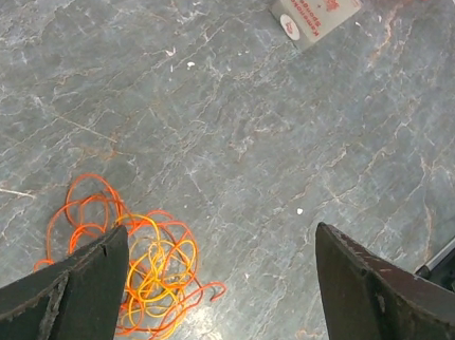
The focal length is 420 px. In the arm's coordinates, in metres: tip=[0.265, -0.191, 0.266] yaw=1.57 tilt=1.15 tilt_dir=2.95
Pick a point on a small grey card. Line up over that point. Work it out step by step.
Small grey card: pixel (315, 6)
Spot straight below the gripper: (113, 266)
Error right in the image ≈ 0.218 m
Error up in the image ≈ 0.312 m
Image right, in the arm's axes = (cos(yaw), sin(yaw)) = (cos(1.57), sin(1.57)) = (0.001, 1.000)
Image up, in the arm's axes = (-sin(yaw), cos(yaw)) = (-1.000, 0.001)
Move = error right × image right + error up × image up = 0.218 × (0.001, 1.000) + 0.312 × (-1.000, 0.001) = (-0.312, 0.218) m
New position = tip + move = (0.265, -0.191) + (-0.312, 0.218) = (-0.047, 0.027) m
Length of the move = √((-0.312)² + 0.218²) = 0.381 m
Lined up to begin with (within 0.02 m)? 0.381 ≥ 0.02, so no
